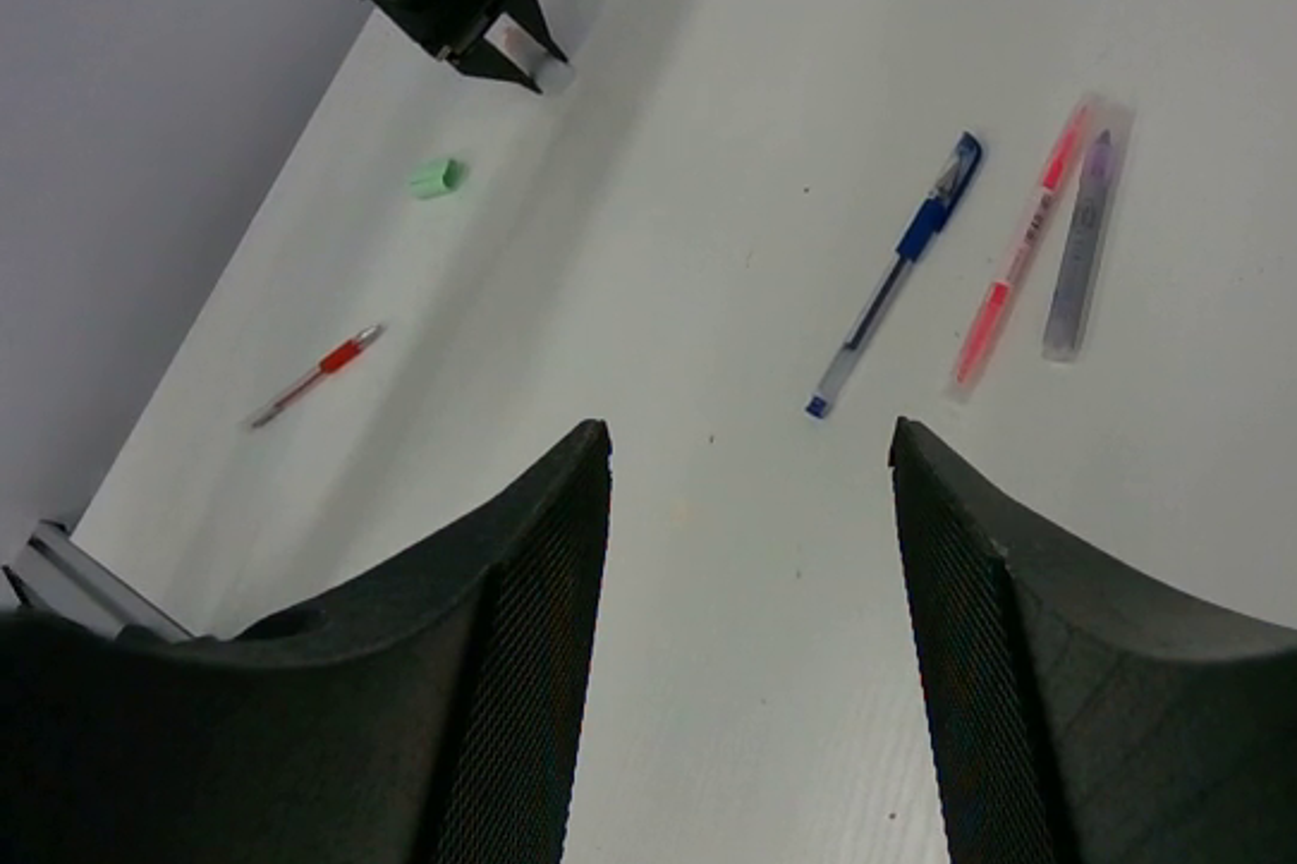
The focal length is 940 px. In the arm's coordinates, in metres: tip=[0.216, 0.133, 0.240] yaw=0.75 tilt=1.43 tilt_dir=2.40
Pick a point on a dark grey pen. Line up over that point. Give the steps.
Dark grey pen: at (1078, 274)
Going straight down, the gripper lands at: (1084, 673)
Gap right in the image ~ 0.027 m
Gap up in the image ~ 0.150 m
Image right, in the arm's axes = (cos(yaw), sin(yaw)) = (cos(0.75), sin(0.75)) = (0.732, 0.682)
Image up, in the arm's axes = (-sin(yaw), cos(yaw)) = (-0.682, 0.732)
Move = gap right * image right + gap up * image up = 0.027 * (0.732, 0.682) + 0.150 * (-0.682, 0.732) = (-0.083, 0.128) m
Target = tip + move = (0.216, 0.133) + (-0.083, 0.128) = (0.133, 0.261) m
Distance to move = sqrt((-0.083)**2 + 0.128**2) = 0.153 m
Lined up before the move (within 0.02 m)? 0.153 >= 0.02, so no
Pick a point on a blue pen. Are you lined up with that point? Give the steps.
Blue pen: at (965, 161)
Going straight down, the gripper lands at: (1084, 673)
Gap right in the image ~ -0.010 m
Gap up in the image ~ 0.224 m
Image right, in the arm's axes = (cos(yaw), sin(yaw)) = (cos(0.75), sin(0.75)) = (0.732, 0.682)
Image up, in the arm's axes = (-sin(yaw), cos(yaw)) = (-0.682, 0.732)
Move = gap right * image right + gap up * image up = -0.010 * (0.732, 0.682) + 0.224 * (-0.682, 0.732) = (-0.160, 0.157) m
Target = tip + move = (0.216, 0.133) + (-0.160, 0.157) = (0.056, 0.290) m
Distance to move = sqrt((-0.160)**2 + 0.157**2) = 0.224 m
Lined up (within 0.02 m)? 0.224 >= 0.02, so no
